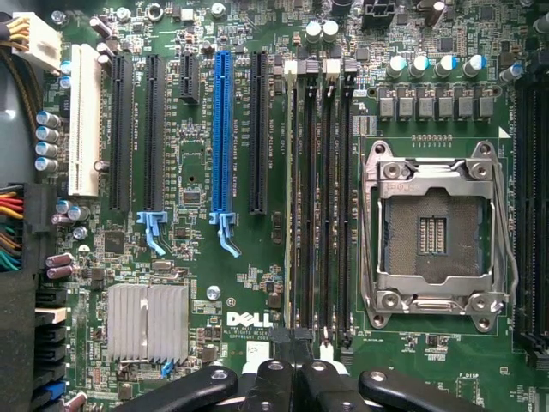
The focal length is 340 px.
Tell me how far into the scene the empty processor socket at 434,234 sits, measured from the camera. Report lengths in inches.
7.3 inches

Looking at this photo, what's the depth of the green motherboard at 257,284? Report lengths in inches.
7.7 inches

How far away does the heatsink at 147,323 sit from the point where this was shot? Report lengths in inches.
7.5 inches

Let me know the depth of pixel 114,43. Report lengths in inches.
8.0 inches

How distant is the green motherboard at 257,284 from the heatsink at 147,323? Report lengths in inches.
2.6 inches

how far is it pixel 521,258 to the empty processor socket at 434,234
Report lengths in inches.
1.8 inches

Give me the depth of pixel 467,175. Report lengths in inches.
7.2 inches

